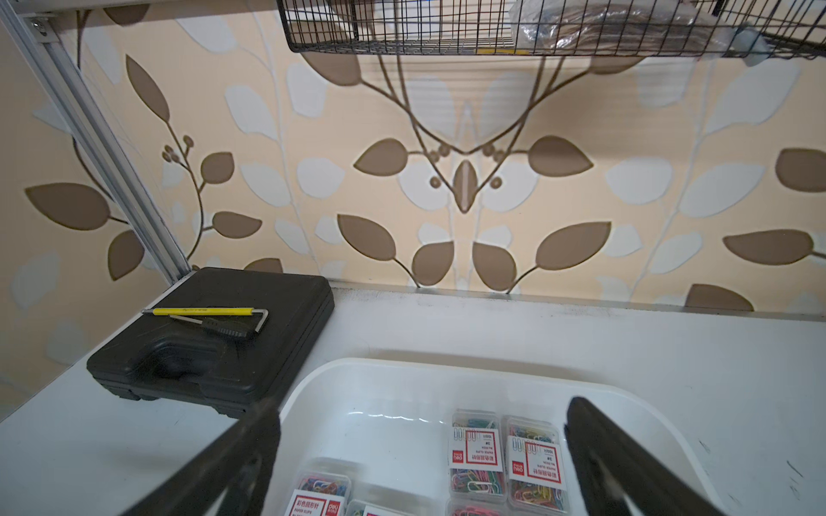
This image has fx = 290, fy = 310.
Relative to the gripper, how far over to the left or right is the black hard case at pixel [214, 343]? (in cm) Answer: About 26.0 centimetres to the left.
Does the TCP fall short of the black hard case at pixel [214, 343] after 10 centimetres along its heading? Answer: yes
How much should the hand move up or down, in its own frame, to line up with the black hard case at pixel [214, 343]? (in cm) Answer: Move 16.9 centimetres down.
